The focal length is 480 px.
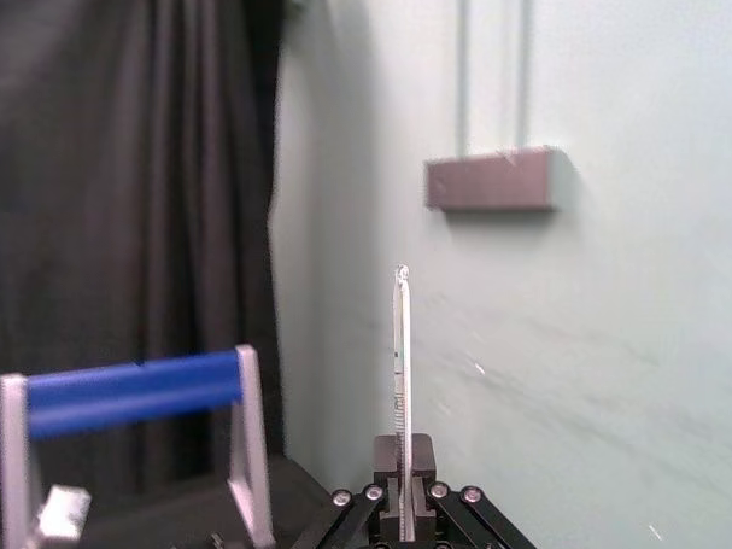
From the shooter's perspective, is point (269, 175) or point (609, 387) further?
point (269, 175)

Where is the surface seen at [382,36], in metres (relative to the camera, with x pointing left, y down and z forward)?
(-0.037, -0.515, 1.027)

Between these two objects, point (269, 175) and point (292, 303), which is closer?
point (269, 175)

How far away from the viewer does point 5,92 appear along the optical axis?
3.583 feet

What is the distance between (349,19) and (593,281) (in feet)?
2.79

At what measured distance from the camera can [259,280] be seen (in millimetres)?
1031

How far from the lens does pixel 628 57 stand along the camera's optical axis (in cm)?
60.5

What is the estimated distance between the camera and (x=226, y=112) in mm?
980

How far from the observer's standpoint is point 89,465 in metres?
1.16

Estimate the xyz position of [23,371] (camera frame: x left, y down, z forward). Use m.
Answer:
(0.836, 0.236, 1.161)

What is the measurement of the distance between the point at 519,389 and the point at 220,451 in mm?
652

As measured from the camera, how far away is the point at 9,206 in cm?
111.8

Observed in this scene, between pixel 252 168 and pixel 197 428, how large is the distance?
2.152ft

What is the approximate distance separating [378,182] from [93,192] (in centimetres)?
69.0

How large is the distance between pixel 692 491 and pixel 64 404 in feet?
2.57

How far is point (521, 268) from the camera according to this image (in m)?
0.77

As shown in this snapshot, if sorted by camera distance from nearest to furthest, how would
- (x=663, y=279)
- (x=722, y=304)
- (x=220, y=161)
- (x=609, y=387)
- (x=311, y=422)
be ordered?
1. (x=722, y=304)
2. (x=663, y=279)
3. (x=609, y=387)
4. (x=220, y=161)
5. (x=311, y=422)

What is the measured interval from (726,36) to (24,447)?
92.5 cm

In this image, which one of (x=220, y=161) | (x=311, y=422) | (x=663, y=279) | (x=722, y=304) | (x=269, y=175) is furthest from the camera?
(x=311, y=422)

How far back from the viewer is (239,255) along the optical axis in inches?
39.92

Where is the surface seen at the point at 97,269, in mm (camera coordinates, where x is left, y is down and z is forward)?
(662, -12, 1172)

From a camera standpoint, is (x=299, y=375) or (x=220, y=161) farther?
(x=299, y=375)

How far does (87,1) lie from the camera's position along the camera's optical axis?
110.3 centimetres
